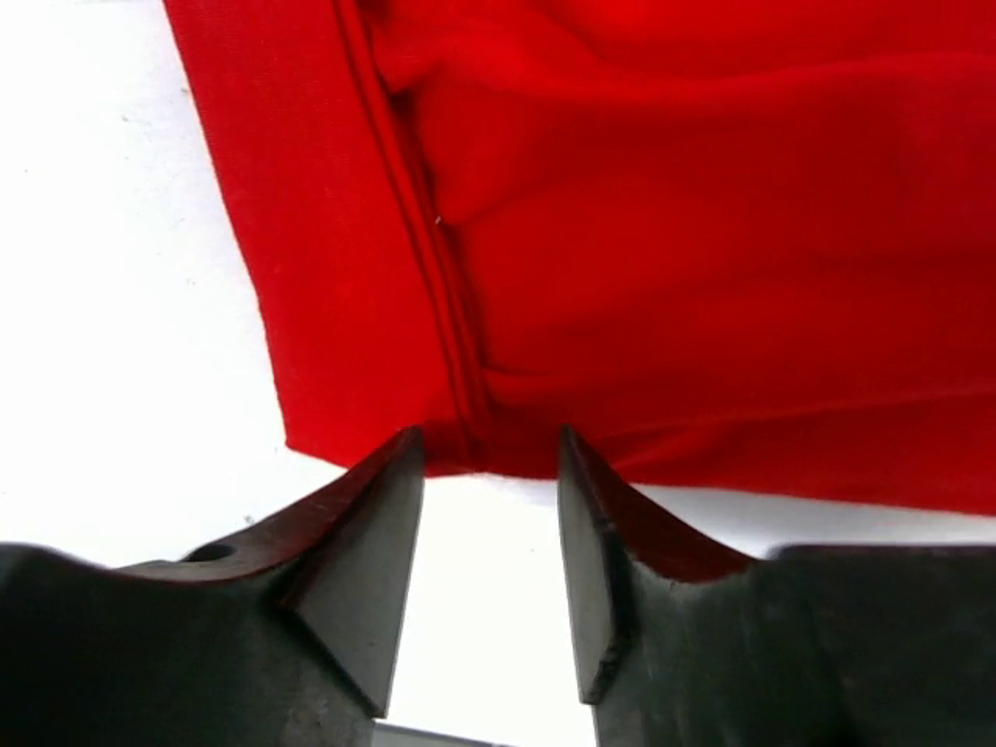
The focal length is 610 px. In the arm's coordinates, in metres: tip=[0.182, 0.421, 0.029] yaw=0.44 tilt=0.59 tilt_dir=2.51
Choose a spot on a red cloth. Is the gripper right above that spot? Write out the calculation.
Red cloth: at (707, 249)
Going straight down, the gripper lands at: (494, 439)
Offset right in the picture ≈ 0.045 m
Offset up in the picture ≈ 0.048 m
Picture right, in the arm's axes = (cos(yaw), sin(yaw)) = (cos(0.44), sin(0.44)) = (0.905, 0.426)
Picture up, in the arm's axes = (-sin(yaw), cos(yaw)) = (-0.426, 0.905)
Move = offset right × picture right + offset up × picture up = 0.045 × (0.905, 0.426) + 0.048 × (-0.426, 0.905) = (0.020, 0.063) m
Goal = tip + move = (0.182, 0.421) + (0.020, 0.063) = (0.202, 0.484) m
Length of the move = √(0.020² + 0.063²) = 0.066 m
Lined up (within 0.02 m)? 0.066 ≥ 0.02, so no
